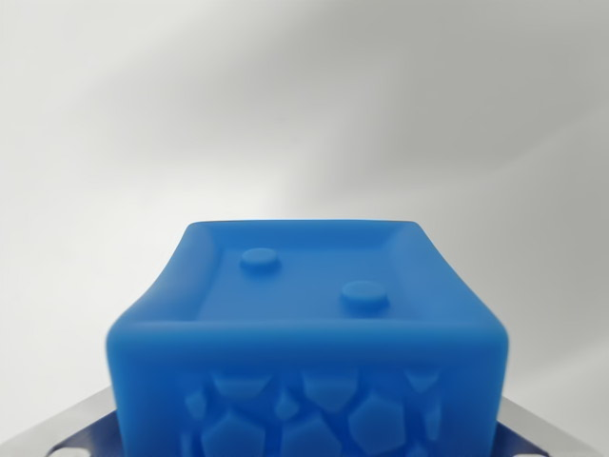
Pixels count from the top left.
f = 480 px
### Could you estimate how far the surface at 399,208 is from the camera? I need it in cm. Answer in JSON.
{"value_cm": 22.1}

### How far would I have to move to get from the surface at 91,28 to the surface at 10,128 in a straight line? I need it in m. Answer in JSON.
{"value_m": 0.058}

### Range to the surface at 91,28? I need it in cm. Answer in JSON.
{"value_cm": 20.1}

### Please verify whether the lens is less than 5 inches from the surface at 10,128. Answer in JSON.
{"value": false}

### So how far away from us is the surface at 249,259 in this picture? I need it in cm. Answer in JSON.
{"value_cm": 8.8}

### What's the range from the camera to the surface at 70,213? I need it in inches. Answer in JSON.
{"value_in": 8.8}

